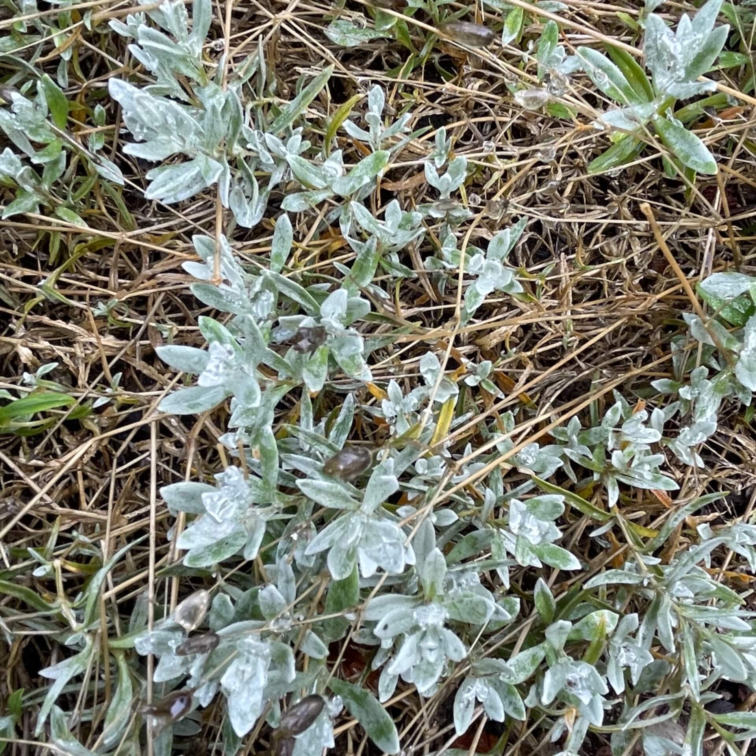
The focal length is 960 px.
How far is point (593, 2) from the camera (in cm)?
23.7
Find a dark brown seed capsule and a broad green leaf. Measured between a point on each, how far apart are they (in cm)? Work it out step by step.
Dark brown seed capsule: pixel (468, 33), depth ≈ 21.4 cm
Broad green leaf: pixel (119, 705), depth ≈ 19.7 cm
Offset across the image ≈ 16.2 cm
Depth offset = 21.4 − 19.7 = 1.7 cm
Straight-line distance = √(offset across the image² + depth offset²) = √(16.2² + 1.7²) = 16.3 cm
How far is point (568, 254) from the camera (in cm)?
23.9
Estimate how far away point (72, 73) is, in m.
0.236
